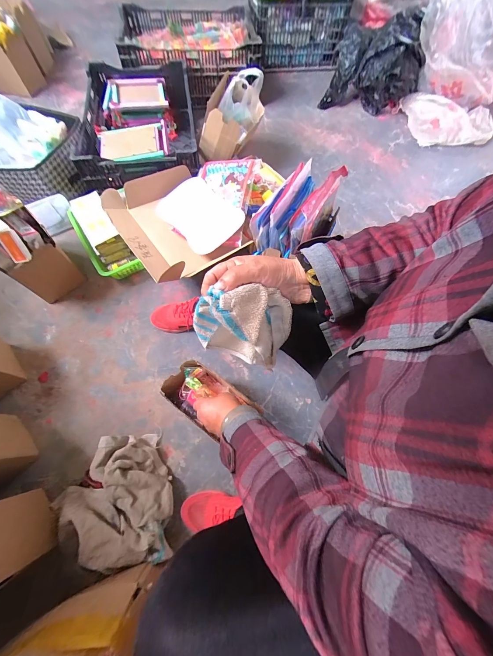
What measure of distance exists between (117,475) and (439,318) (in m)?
0.63

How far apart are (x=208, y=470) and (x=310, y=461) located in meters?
0.45

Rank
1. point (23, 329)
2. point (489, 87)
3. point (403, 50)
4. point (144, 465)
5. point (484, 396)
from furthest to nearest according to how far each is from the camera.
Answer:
point (489, 87) > point (403, 50) > point (23, 329) > point (144, 465) > point (484, 396)

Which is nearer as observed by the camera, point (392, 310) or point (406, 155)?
point (392, 310)

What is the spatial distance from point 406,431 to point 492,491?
44 mm

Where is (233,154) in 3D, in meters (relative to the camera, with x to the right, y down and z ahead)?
(-0.049, -0.678, 0.988)

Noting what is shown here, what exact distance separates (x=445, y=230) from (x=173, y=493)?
28.73 inches

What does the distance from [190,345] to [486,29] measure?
184.8 centimetres

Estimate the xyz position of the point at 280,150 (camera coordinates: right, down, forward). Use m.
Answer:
(0.159, -0.832, 1.179)

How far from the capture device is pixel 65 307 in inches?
32.13

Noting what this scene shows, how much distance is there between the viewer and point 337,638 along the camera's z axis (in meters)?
0.16

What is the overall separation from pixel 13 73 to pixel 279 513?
6.979 ft

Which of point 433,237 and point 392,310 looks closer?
point 392,310

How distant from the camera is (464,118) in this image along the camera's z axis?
4.030 ft

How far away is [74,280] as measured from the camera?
2.675 ft

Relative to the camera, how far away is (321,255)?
1.026 ft

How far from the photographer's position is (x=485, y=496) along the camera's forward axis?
0.12 meters

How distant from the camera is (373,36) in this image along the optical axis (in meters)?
1.17

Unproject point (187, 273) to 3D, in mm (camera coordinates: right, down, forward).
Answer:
(-175, -165, 766)

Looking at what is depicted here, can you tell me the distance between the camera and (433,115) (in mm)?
1215

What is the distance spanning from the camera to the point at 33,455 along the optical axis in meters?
0.63

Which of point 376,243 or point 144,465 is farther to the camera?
point 144,465

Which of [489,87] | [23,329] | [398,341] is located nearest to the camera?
[398,341]
